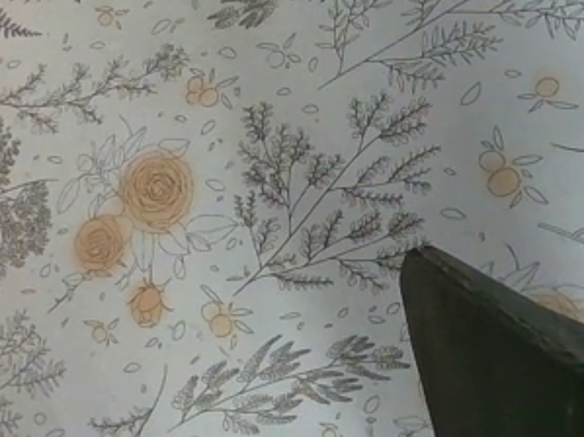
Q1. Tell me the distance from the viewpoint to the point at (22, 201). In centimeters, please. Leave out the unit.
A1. 38.6

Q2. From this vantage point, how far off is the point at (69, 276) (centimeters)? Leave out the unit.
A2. 37.7

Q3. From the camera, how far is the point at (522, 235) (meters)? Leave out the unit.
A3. 0.324

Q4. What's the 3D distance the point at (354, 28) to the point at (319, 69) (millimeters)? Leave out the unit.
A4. 24

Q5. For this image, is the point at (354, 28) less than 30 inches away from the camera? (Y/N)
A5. Y

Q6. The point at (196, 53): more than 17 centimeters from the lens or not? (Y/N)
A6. Y

